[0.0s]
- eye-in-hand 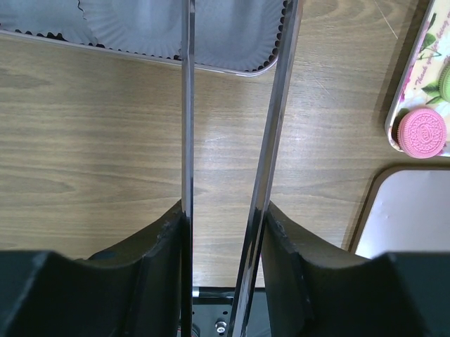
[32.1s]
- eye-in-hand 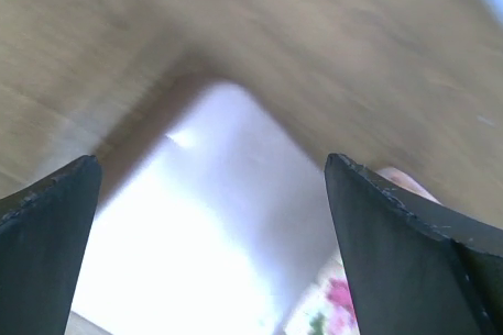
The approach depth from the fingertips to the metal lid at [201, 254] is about 1.3 in.
